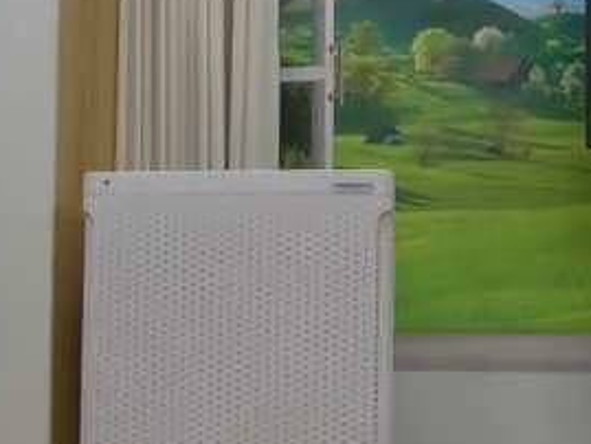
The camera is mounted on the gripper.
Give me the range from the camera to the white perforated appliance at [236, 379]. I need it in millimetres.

1507 millimetres or so.

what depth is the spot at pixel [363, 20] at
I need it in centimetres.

Looks like 210.0 centimetres.

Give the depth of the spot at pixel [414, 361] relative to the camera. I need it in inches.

It's 78.6 inches away.

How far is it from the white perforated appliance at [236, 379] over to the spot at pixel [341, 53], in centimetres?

It comes to 91.8 centimetres.

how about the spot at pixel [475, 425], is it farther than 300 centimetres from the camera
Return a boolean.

false

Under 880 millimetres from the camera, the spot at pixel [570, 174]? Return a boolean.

false

